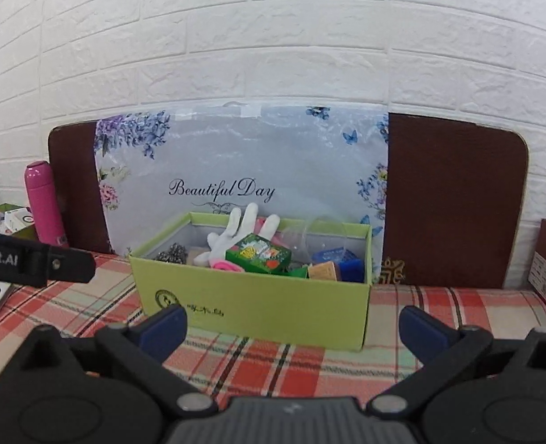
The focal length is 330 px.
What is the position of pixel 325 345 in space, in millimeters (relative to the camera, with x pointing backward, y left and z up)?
(-340, -56, -133)

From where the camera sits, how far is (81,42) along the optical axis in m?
0.495

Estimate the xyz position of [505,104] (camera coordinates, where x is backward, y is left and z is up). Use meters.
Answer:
(-0.365, -0.327, 0.170)

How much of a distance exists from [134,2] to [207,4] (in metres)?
0.152

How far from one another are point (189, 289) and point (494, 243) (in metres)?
0.422

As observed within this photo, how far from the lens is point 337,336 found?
1.086ft

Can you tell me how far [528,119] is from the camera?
0.360 meters

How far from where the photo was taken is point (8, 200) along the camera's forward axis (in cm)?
69.2

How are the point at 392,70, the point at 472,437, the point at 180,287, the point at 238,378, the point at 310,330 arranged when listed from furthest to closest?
1. the point at 392,70
2. the point at 180,287
3. the point at 310,330
4. the point at 238,378
5. the point at 472,437

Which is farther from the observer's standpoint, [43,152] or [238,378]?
[43,152]

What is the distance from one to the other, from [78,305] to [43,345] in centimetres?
42.1

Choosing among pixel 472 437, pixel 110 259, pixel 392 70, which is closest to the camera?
pixel 472 437

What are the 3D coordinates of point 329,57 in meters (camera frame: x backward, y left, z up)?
(-0.414, -0.076, 0.227)

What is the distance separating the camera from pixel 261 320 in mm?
348

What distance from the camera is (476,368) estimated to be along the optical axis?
0.225 ft

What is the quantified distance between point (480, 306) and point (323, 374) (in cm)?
24.1

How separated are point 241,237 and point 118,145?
0.274m

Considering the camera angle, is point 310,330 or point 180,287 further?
point 180,287

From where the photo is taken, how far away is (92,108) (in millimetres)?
533

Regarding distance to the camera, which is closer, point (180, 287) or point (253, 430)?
point (253, 430)

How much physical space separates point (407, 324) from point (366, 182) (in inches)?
13.21

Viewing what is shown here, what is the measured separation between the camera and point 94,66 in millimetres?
505

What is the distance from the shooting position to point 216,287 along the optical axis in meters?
0.347
